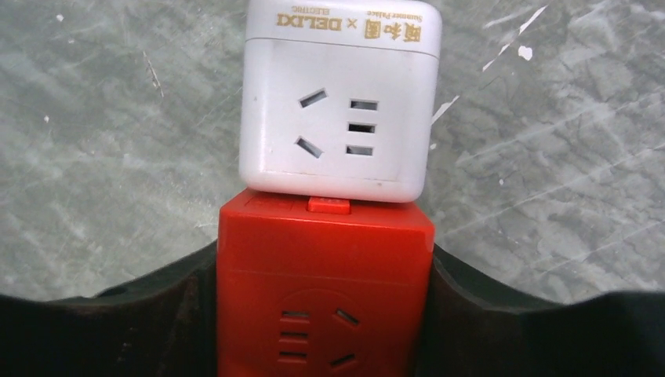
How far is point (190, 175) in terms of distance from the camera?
0.153 meters

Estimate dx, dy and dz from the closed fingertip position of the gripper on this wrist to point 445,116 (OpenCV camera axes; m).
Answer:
(0.055, -0.051, 0.007)

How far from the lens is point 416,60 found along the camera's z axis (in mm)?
93

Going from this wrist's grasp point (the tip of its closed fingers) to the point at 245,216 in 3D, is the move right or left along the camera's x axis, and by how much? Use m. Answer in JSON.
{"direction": "left", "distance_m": 0.018}

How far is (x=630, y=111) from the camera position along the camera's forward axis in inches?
6.27

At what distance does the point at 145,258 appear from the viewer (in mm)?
154

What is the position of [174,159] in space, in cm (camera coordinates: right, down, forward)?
(-7.4, -1.2, 15.2)

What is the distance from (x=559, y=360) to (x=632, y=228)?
164 mm

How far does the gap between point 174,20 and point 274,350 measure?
14.3 cm

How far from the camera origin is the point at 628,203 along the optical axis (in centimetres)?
16.1

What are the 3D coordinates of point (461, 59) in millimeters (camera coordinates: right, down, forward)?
(56, -58, 155)

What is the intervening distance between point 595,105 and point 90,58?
0.232m

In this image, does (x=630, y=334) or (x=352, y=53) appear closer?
(x=630, y=334)

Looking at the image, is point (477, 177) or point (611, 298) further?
point (477, 177)

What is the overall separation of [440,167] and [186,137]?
0.116m

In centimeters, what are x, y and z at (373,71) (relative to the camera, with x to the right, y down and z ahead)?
(1.0, -3.2, 9.4)

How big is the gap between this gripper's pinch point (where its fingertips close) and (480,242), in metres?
0.073

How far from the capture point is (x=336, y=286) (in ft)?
0.301

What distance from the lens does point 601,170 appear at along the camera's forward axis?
6.30 inches

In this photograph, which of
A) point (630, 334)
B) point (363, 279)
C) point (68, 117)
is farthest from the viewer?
point (68, 117)

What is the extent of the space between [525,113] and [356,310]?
12.5 cm

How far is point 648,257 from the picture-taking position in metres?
0.163

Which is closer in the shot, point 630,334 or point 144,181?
point 630,334

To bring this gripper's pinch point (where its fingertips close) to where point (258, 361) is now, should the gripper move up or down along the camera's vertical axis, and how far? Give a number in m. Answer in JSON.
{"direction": "down", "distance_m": 0.031}

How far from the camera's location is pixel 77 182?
151 mm

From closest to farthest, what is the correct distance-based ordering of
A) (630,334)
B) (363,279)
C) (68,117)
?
(630,334) < (363,279) < (68,117)

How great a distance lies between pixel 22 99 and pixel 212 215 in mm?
97
